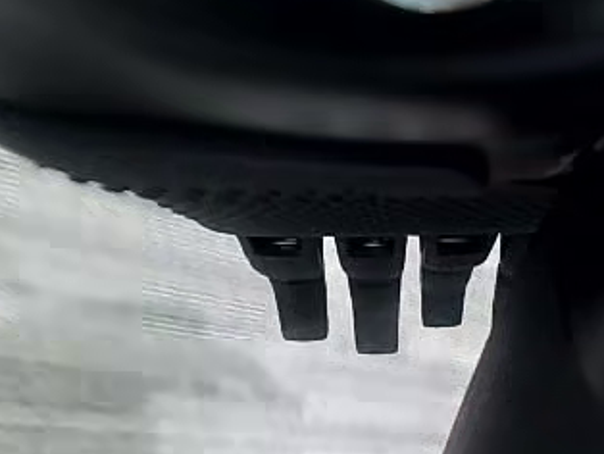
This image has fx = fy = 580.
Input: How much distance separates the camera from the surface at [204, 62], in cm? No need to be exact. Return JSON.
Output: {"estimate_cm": 6}
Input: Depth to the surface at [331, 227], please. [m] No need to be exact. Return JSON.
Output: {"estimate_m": 0.09}
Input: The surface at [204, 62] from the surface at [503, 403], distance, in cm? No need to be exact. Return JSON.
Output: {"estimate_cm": 4}
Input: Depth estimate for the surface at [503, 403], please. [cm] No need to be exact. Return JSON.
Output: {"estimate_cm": 6}
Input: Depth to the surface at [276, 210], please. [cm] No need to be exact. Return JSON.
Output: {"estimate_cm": 8}
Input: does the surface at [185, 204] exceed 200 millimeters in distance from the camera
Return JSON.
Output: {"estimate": false}
